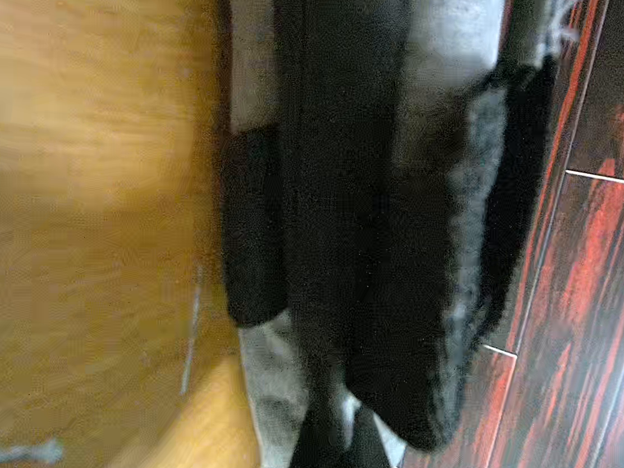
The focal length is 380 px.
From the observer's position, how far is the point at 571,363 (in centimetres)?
46.0

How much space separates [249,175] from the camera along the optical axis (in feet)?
0.261

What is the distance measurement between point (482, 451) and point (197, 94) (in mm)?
603

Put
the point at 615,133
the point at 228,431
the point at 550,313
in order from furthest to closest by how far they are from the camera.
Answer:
the point at 550,313 > the point at 615,133 > the point at 228,431

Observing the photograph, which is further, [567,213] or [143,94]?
[567,213]

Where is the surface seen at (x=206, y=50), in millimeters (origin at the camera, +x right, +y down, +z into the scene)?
(-20, -33, 71)

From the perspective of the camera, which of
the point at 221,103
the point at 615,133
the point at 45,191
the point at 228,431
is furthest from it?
the point at 615,133

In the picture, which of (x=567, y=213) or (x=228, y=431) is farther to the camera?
(x=567, y=213)

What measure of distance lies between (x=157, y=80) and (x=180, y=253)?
3.2 cm

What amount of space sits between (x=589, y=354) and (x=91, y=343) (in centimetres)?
54.6

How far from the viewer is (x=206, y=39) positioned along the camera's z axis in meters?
0.070

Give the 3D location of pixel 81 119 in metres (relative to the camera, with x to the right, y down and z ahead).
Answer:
(-0.032, -0.015, 0.053)

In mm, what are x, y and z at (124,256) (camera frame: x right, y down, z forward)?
(-32, 3, 66)

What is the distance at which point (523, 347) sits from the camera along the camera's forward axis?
0.480 metres

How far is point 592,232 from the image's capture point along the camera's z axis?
0.425m

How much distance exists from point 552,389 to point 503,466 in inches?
4.97

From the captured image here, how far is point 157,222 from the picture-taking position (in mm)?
71

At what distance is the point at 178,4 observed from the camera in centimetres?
6.2

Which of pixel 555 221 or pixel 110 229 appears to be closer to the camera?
pixel 110 229

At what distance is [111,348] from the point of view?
0.069 meters

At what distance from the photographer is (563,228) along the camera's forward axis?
1.434 feet

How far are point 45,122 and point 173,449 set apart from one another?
77 mm

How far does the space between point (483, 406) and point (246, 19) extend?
56.7 cm
